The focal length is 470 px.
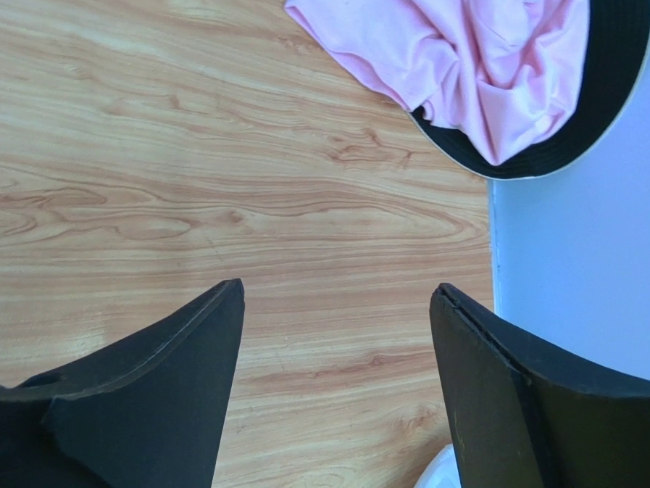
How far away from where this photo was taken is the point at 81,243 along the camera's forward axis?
27.0 cm

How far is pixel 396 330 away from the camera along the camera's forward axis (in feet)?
1.27

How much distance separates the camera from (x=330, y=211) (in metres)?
0.36

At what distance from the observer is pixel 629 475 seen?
0.05 metres

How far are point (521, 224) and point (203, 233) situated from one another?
0.33 metres

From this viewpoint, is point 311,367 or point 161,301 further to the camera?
point 311,367

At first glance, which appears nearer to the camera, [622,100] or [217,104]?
[217,104]

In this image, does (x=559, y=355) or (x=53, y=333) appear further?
(x=53, y=333)

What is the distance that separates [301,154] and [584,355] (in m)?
0.34

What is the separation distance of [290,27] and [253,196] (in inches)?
5.39

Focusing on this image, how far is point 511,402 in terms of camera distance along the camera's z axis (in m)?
0.08

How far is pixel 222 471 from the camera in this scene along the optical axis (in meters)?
0.30

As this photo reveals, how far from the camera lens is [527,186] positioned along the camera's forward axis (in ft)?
1.56

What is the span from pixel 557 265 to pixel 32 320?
0.45m

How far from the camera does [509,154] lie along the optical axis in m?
0.43

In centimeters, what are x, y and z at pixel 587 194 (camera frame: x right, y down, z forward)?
(25.4, -4.8, 44.4)

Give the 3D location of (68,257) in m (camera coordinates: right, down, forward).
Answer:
(-0.145, 0.008, 0.266)

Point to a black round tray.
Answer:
[625, 46]

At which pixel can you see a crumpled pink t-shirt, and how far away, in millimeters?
[456, 46], 372 millimeters
